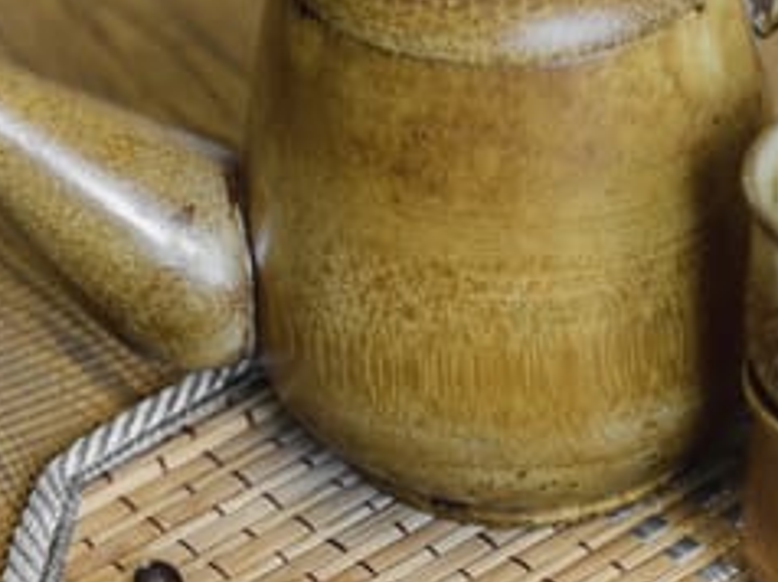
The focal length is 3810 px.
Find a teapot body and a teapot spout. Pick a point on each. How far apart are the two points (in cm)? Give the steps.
Teapot body: pixel (501, 256), depth: about 70.1 cm
Teapot spout: pixel (63, 174), depth: about 74.6 cm
Offset across the image: about 8.5 cm
Depth offset = 74.6 - 70.1 = 4.5 cm
Distance = sqrt(offset across the image^2 + depth offset^2) = sqrt(8.5^2 + 4.5^2) = 9.6 cm
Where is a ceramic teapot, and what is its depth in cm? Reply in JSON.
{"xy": [456, 148], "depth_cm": 69.1}
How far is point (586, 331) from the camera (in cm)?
71.0
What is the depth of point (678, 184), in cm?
70.2
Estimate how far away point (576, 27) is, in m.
0.679
